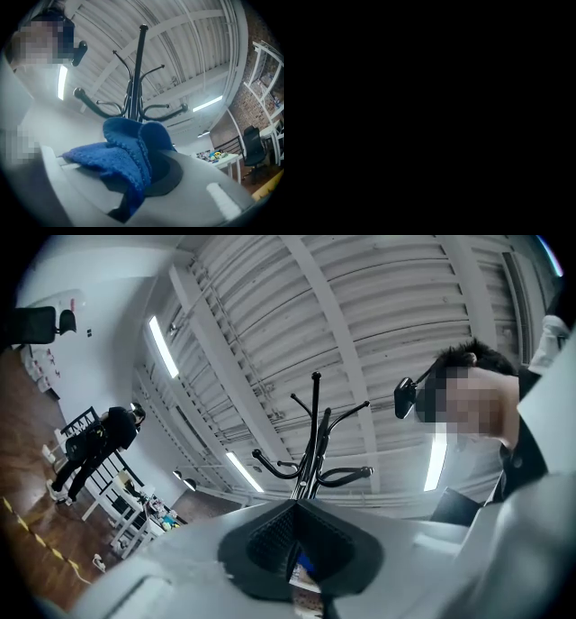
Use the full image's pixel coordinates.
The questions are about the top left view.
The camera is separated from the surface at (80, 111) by 2138 mm.
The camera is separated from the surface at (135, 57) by 1255 mm.
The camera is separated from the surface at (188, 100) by 2392 mm.
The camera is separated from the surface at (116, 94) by 2103 mm.
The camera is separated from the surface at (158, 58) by 1273 mm.
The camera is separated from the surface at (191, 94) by 2126 mm.
